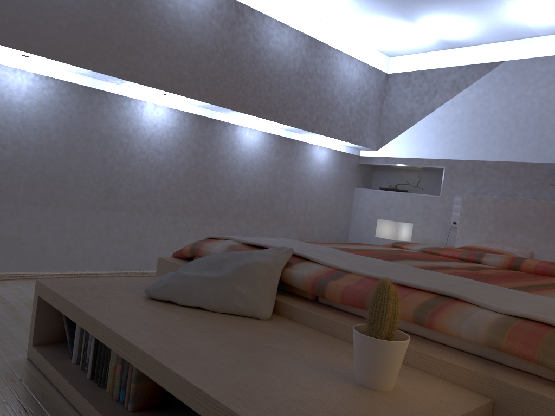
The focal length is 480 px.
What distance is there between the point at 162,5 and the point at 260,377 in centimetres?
289

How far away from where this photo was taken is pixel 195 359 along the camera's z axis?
122 cm

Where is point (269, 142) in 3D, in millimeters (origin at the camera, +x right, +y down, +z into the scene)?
(-72, -603, 4403)

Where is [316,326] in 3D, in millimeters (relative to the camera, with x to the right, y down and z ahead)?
(136, 409, 1661)

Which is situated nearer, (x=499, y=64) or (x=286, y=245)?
(x=286, y=245)

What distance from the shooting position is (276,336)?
60.0 inches

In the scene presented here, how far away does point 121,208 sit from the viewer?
3491 millimetres

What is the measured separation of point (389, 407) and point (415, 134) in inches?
162

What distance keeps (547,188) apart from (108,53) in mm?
3510

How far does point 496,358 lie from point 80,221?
2.79m

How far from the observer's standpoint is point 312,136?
470cm

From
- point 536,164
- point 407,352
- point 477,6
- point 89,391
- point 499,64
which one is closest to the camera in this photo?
point 407,352

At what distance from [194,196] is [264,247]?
173cm

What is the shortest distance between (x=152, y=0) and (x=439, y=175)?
3.23 meters

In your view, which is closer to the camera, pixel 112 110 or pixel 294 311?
pixel 294 311

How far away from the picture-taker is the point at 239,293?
172cm

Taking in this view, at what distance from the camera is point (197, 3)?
3481 millimetres

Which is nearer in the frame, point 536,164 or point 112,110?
point 112,110

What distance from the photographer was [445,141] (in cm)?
462

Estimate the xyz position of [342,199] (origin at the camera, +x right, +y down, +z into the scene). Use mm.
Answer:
(703, -91, 5214)

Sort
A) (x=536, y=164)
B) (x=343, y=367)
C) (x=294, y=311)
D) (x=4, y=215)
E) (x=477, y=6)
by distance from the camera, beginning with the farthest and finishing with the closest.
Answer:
(x=536, y=164), (x=477, y=6), (x=4, y=215), (x=294, y=311), (x=343, y=367)

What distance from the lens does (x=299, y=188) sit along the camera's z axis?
4.74m

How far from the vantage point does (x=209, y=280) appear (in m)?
1.76
